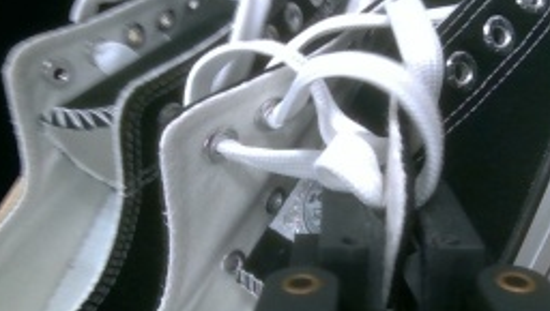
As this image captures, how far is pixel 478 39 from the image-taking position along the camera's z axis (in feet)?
0.42

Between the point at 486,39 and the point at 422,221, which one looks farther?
the point at 486,39

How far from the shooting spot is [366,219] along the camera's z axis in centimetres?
8.5

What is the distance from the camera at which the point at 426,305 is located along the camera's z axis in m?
0.07

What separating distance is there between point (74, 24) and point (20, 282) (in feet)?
0.29

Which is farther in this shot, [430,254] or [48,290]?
[48,290]

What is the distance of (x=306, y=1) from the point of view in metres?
0.17

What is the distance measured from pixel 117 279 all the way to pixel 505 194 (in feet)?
0.32

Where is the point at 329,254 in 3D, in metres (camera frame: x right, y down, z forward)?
(0.009, 0.016, 0.077)

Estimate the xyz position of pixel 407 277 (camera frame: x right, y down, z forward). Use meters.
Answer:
(0.024, 0.022, 0.082)

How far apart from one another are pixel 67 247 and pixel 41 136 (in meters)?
0.04

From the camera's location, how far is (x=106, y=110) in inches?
5.41

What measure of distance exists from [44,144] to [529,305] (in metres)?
0.15

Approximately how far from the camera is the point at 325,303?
65 mm

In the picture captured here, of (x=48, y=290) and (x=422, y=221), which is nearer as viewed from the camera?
(x=422, y=221)

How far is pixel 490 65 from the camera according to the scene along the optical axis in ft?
0.42

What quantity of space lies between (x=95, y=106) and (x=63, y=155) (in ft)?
0.12

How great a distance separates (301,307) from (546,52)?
10.6 cm

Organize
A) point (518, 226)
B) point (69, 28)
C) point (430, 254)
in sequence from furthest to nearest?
point (69, 28) → point (518, 226) → point (430, 254)

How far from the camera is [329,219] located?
0.279ft

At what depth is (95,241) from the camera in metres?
0.18

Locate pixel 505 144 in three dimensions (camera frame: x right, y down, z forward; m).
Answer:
(0.063, -0.003, 0.120)

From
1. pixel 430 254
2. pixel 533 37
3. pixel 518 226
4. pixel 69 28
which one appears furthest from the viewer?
pixel 69 28
